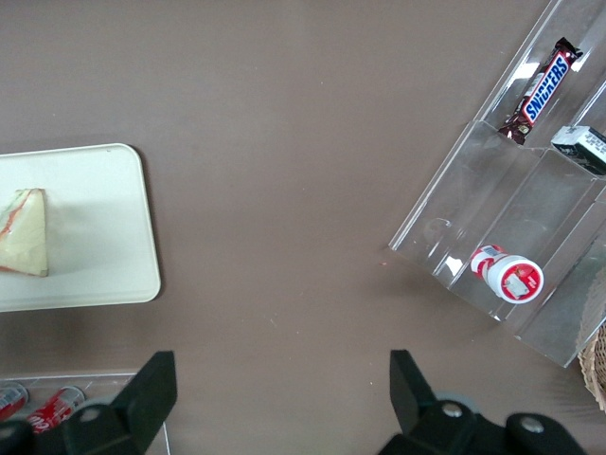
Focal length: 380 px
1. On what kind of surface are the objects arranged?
They are arranged on a plain, brownish-grey tabletop.
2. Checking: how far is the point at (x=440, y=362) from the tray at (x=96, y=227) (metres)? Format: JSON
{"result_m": 0.607}
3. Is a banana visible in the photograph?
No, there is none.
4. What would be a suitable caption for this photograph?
A robot gripper is positioned above a table holding assorted food items and packaged goods.
